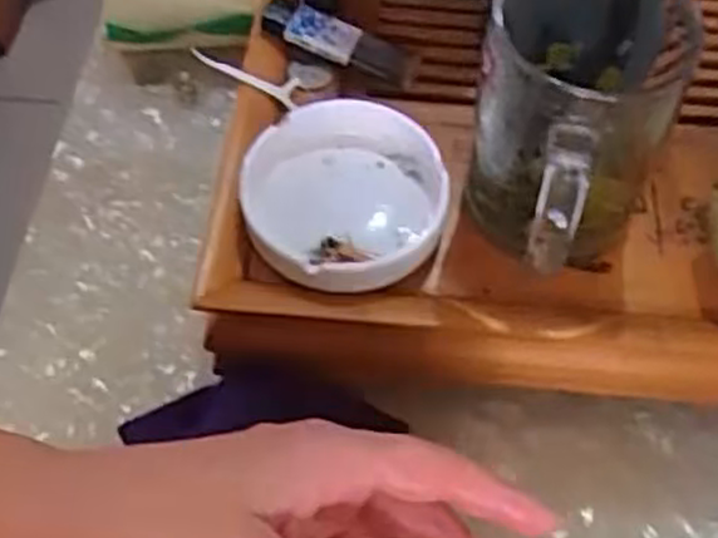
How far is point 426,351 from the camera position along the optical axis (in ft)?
1.292

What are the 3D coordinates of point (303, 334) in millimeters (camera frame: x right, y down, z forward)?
(-23, 27, 390)

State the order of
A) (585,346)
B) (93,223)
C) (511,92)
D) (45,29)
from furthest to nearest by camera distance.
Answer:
(45,29) > (93,223) > (585,346) > (511,92)

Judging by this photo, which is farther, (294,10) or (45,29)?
(45,29)

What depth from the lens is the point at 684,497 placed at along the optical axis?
0.416 metres

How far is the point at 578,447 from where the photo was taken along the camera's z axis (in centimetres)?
43.0

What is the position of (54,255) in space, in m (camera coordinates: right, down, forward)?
(-0.158, -0.008, 0.484)

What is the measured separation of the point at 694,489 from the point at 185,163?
311mm

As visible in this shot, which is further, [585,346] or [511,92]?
[585,346]

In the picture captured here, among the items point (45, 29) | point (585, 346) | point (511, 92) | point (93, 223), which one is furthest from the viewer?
point (45, 29)

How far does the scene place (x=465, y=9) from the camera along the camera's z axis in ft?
1.483

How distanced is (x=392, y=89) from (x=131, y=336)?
0.584 feet

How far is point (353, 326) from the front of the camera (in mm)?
380

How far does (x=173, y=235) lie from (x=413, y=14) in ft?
0.561

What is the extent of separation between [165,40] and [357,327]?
24.1 centimetres

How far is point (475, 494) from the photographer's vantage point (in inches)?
11.29

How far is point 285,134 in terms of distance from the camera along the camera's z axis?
0.407 metres

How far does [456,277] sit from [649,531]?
0.473 feet

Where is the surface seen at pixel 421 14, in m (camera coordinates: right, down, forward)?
(0.032, -0.131, 0.460)

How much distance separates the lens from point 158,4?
20.55 inches

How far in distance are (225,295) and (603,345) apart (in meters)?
0.157

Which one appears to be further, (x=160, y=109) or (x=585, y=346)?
(x=160, y=109)

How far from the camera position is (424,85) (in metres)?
0.453
